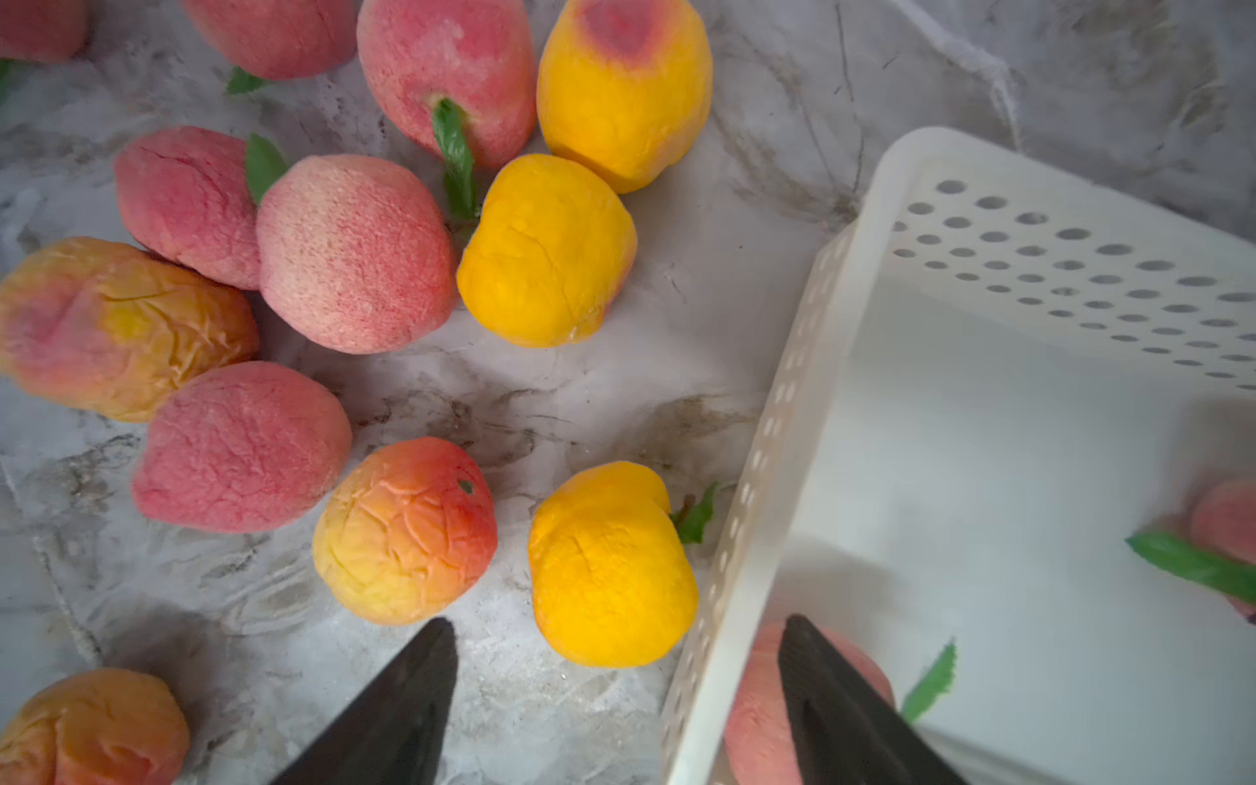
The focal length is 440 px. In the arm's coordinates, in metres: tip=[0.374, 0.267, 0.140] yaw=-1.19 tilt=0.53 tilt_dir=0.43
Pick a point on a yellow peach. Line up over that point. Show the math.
Yellow peach: pixel (611, 564)
Going straight down, the gripper lands at: (626, 562)
Error right in the picture ≈ -0.005 m
Error up in the picture ≈ -0.001 m
Picture right, in the arm's axes = (cos(yaw), sin(yaw)) = (cos(-1.19), sin(-1.19)) = (0.372, -0.928)
Picture up, in the arm's axes = (-sin(yaw), cos(yaw)) = (0.928, 0.372)
Move = error right × picture right + error up × picture up = -0.005 × (0.372, -0.928) + (-0.001) × (0.928, 0.372) = (-0.003, 0.004) m
Target = tip + move = (0.374, 0.267) + (-0.003, 0.004) = (0.371, 0.271) m
Length of the move = √((-0.003)² + 0.004²) = 0.005 m
Lined up already (within 0.02 m)? 0.005 < 0.02, so yes
